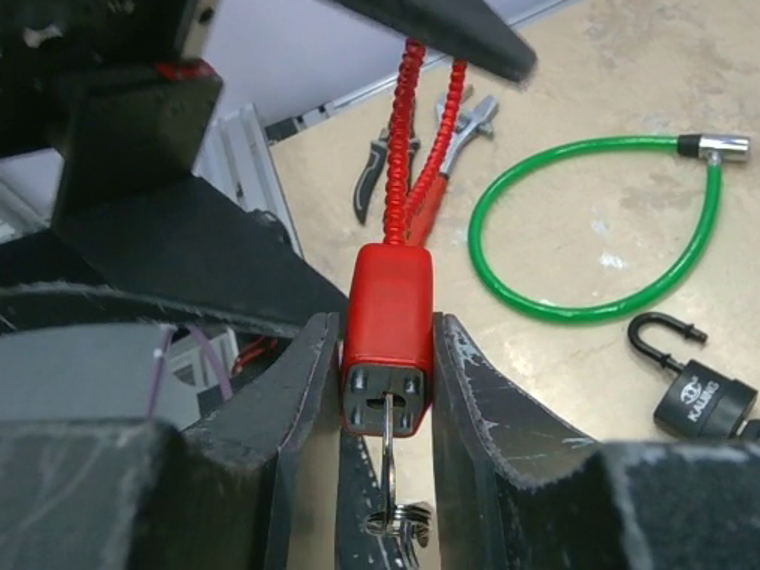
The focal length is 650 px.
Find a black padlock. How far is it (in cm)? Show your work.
Location: (705, 405)
Endpoints: (660, 425), (717, 374)
Span in pixels = sqrt((717 - 660)^2 + (425 - 374)^2) = 76 px
Physical span: about 5.3 cm
Distance from the camera = focal length * physical span / span in pixels = 650 * 5.3 / 76 = 45.3 cm
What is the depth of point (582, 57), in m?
0.70
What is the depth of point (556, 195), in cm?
60.5
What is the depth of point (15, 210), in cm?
73.5
